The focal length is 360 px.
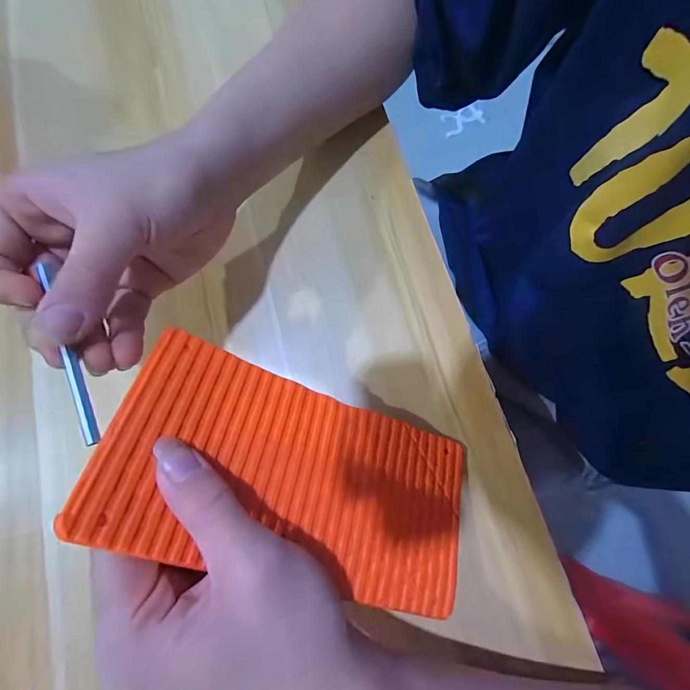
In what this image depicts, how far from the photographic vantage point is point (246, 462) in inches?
7.10

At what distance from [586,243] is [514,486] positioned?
158 millimetres

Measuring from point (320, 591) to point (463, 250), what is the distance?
0.337m

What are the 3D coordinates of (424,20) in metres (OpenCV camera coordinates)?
(0.057, -0.232, 0.258)

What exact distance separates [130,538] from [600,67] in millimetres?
315

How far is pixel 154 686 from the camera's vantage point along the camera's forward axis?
12.3 cm

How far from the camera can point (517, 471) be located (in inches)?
9.49

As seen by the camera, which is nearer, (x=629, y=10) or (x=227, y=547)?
(x=227, y=547)

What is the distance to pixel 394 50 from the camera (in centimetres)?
27.1

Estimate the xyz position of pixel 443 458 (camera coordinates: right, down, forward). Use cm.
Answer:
(6.3, 7.3, 23.3)

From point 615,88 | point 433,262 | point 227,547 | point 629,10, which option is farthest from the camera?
point 433,262

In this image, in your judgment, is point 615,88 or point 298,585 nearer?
point 298,585

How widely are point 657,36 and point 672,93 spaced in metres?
0.026

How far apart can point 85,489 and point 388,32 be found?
333 millimetres

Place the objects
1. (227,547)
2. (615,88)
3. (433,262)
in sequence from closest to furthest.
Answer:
(227,547)
(615,88)
(433,262)

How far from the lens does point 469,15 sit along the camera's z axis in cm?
23.8

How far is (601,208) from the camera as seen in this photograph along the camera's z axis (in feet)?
0.644

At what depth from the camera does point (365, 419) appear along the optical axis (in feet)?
0.735

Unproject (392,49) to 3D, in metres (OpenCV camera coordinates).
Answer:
(0.035, -0.220, 0.269)

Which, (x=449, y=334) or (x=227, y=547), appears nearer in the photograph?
(x=227, y=547)

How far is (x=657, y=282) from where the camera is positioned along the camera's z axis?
0.722 feet

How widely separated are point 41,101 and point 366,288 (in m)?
0.373

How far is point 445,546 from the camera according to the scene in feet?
0.690
